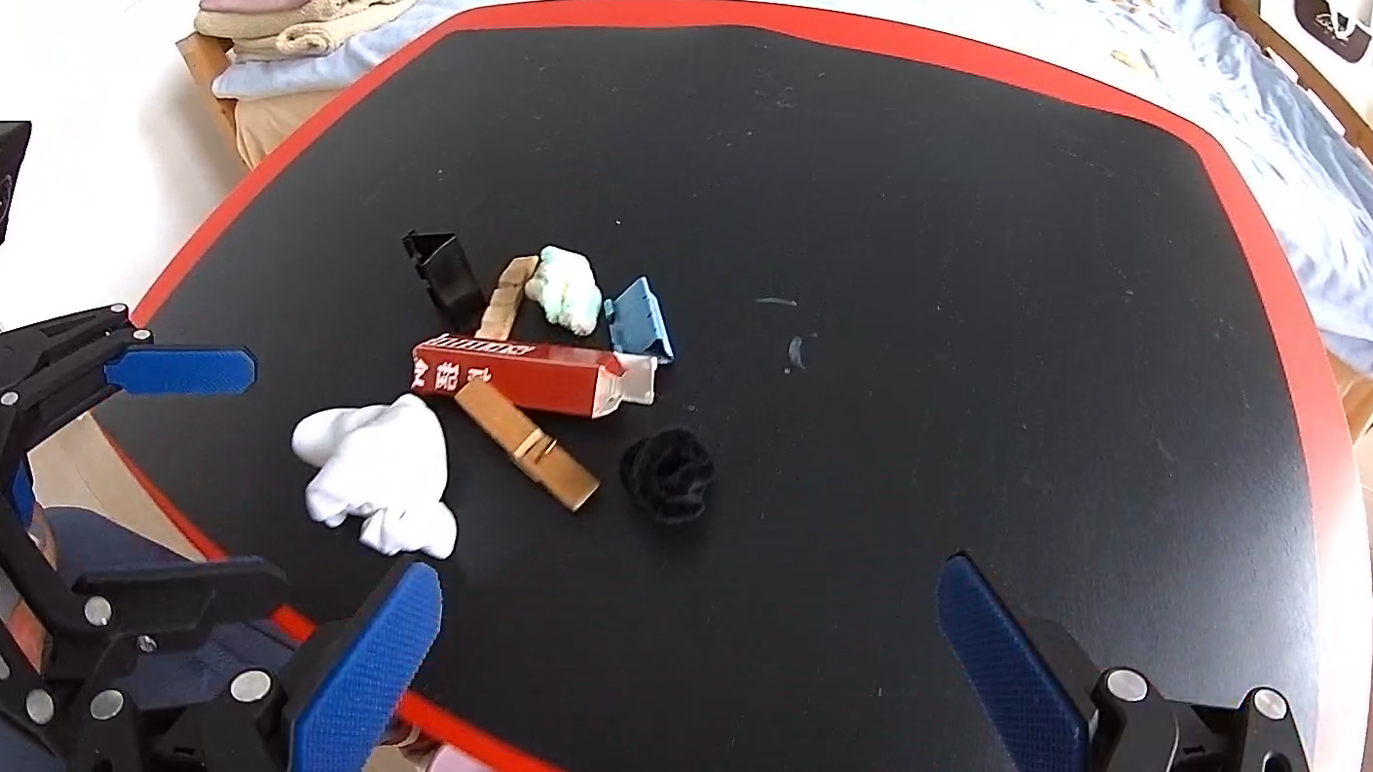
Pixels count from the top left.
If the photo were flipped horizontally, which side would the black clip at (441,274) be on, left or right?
Right.
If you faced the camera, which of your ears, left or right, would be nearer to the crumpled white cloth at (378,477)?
Right.
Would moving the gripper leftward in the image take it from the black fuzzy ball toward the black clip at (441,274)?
Yes.
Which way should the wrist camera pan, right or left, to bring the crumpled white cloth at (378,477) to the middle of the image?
Left.
